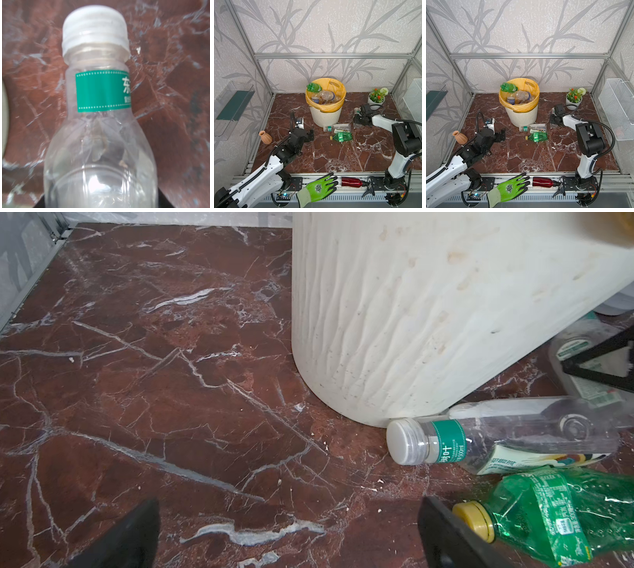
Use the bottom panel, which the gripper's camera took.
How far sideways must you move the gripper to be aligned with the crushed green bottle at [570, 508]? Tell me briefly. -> About 24.3 centimeters to the right.
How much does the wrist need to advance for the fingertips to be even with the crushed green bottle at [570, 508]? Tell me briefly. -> I'd say 8.3 centimeters.
